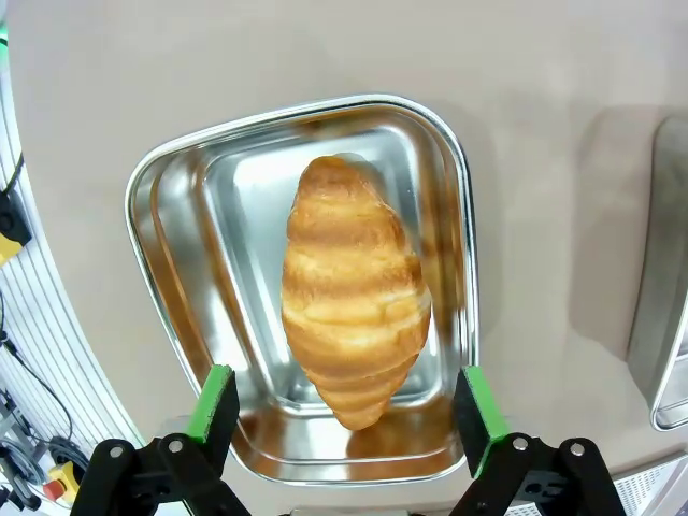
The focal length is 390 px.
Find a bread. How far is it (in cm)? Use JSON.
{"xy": [355, 289], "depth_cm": 15.4}
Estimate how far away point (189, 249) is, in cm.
17.1
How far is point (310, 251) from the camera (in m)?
0.155
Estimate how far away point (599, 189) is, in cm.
16.6
